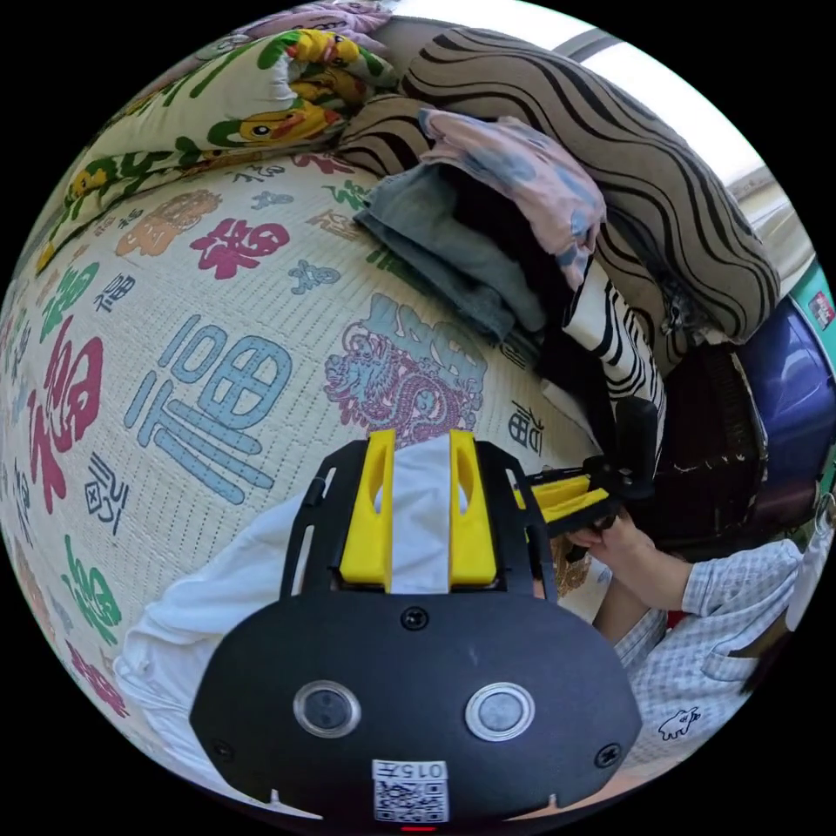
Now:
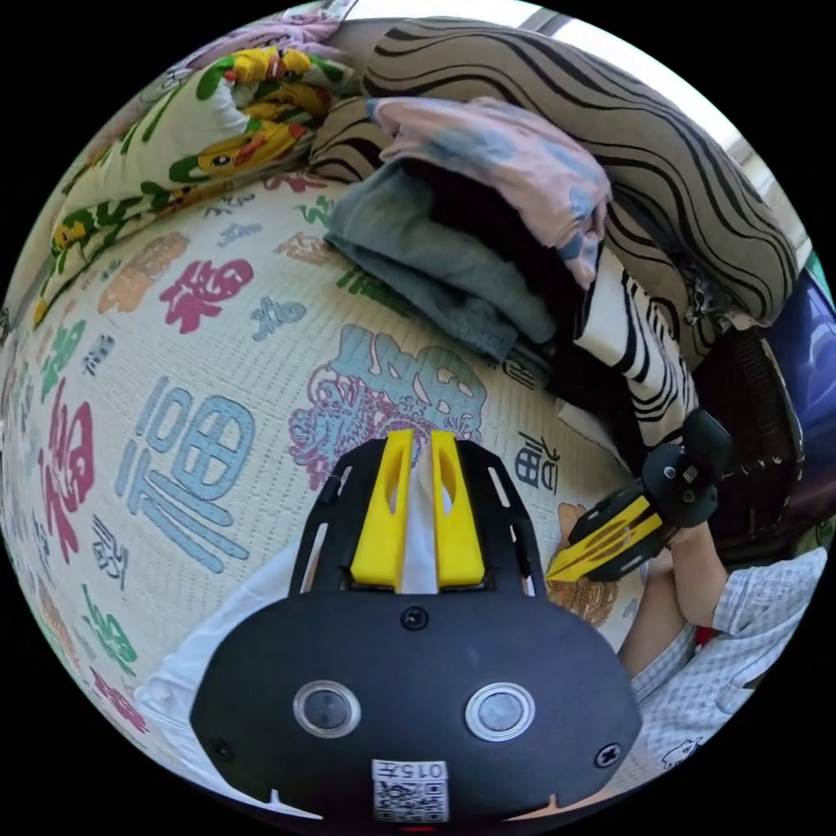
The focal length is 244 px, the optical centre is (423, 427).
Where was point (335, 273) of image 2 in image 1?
[365, 249]
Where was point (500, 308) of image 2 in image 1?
[504, 298]
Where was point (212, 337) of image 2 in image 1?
[250, 286]
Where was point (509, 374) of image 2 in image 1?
[505, 354]
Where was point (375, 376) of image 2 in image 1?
[400, 338]
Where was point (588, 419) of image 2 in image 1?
[567, 398]
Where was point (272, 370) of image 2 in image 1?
[309, 320]
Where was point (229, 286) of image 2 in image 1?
[266, 245]
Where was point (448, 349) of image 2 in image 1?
[457, 326]
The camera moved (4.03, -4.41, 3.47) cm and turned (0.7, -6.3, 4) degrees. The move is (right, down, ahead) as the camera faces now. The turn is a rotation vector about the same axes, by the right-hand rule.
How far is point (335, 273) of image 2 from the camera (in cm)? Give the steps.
Match in image 1: (365, 249)
Lens distortion: too large to triangulate
Depth ≈ 24.4 cm
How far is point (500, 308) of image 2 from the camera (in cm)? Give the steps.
Match in image 1: (504, 298)
Lens distortion: too large to triangulate
Depth ≈ 23.0 cm
